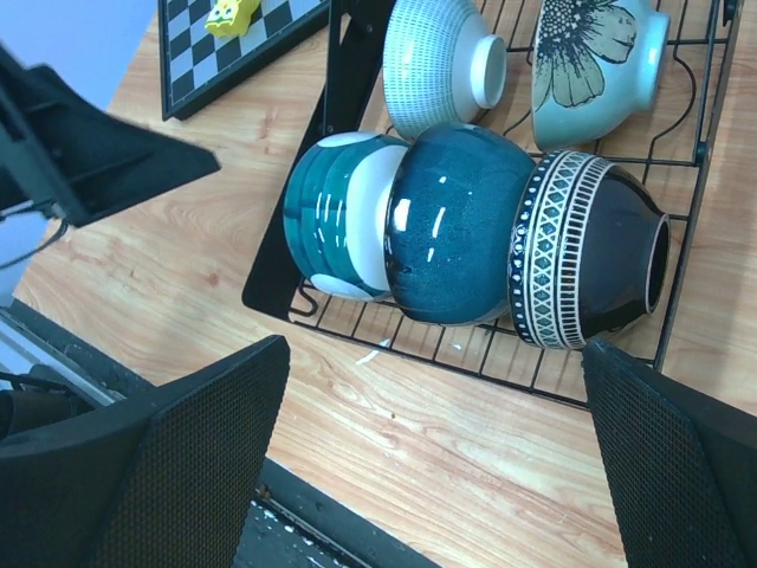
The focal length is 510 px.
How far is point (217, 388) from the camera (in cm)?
10.5
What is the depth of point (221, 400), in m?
0.107
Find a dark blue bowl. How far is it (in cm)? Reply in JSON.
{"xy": [464, 172], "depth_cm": 25.5}
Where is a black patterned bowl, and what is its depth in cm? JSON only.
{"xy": [593, 230], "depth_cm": 23.4}
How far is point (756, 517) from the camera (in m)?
0.064
